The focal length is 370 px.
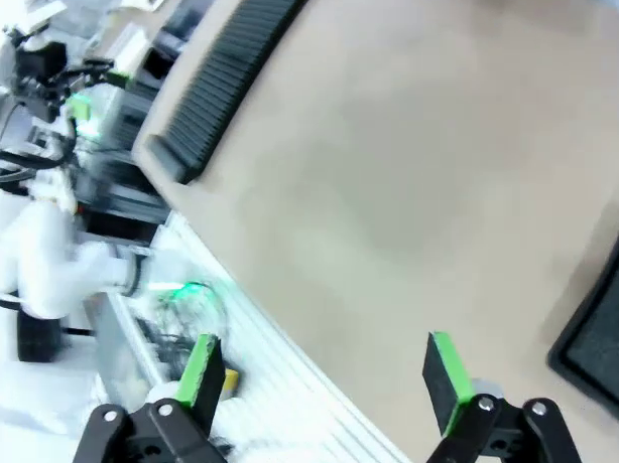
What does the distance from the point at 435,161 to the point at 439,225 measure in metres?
0.075

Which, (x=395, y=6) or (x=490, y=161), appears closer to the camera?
(x=490, y=161)

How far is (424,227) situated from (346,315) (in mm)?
139

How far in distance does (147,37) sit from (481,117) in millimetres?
1546

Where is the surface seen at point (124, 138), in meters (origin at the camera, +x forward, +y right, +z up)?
(1.624, -0.932, 0.474)

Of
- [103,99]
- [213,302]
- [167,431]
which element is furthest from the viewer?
[103,99]

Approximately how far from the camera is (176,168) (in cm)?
60.9

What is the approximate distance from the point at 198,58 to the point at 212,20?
116mm

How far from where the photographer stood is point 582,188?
0.937ft

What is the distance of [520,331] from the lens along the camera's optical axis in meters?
0.302

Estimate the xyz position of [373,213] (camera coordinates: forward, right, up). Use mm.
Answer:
(425, 76, 21)

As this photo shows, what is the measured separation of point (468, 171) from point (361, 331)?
0.715ft

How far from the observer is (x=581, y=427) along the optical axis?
0.784 feet

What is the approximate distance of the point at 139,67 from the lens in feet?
4.618

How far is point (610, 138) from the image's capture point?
0.269 m

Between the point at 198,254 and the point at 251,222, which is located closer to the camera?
the point at 251,222

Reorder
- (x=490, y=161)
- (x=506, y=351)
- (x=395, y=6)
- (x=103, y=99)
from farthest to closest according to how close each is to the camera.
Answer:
(x=103, y=99), (x=395, y=6), (x=490, y=161), (x=506, y=351)

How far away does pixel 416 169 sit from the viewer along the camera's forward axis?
1.309ft

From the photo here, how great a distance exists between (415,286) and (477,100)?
0.224 meters

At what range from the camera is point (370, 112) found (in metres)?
0.448

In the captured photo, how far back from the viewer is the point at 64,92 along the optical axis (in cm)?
39.1

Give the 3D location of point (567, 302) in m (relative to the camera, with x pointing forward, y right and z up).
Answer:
(0.280, 0.246, -0.066)

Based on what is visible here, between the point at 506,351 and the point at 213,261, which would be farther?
the point at 213,261
